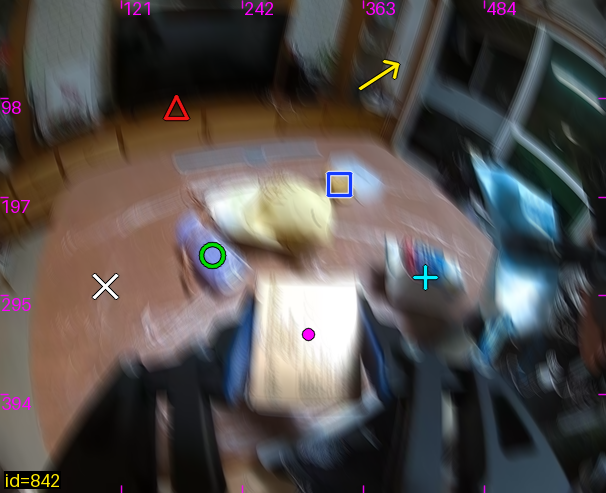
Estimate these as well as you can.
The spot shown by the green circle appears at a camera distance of 0.20 m.
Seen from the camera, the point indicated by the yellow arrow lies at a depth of 2.02 m.
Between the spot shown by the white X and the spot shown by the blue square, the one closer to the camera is the spot shown by the white X.
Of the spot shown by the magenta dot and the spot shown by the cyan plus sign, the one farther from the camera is the spot shown by the cyan plus sign.
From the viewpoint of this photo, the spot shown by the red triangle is 1.37 m away.
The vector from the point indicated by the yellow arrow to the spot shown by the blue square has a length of 2.71 m.
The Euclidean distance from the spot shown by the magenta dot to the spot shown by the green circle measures 0.13 m.
